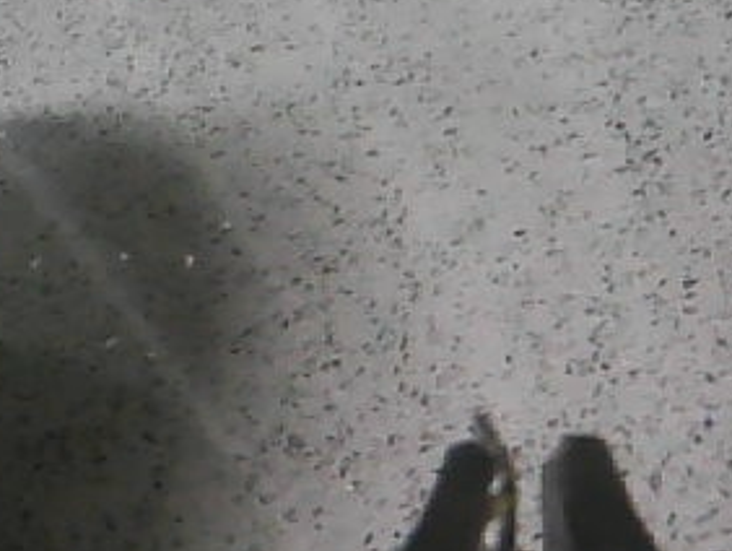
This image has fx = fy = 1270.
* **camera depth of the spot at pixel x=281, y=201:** 30 centimetres
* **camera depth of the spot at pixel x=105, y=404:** 28 centimetres
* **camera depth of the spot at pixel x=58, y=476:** 27 centimetres
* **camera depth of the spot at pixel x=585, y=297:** 25 centimetres
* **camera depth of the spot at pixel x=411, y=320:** 26 centimetres
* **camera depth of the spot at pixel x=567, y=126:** 29 centimetres
